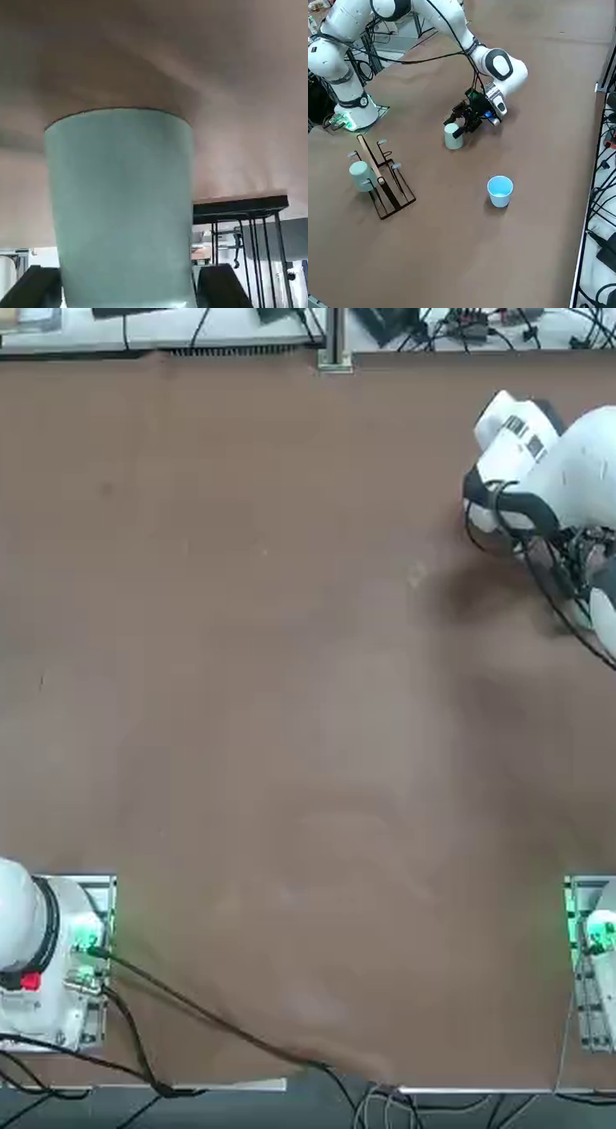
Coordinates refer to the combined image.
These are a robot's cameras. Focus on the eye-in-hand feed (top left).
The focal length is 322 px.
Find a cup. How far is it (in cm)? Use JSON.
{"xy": [119, 209], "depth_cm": 12.6}
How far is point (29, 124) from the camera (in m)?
0.14
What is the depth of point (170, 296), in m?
0.12
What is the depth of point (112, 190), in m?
0.13
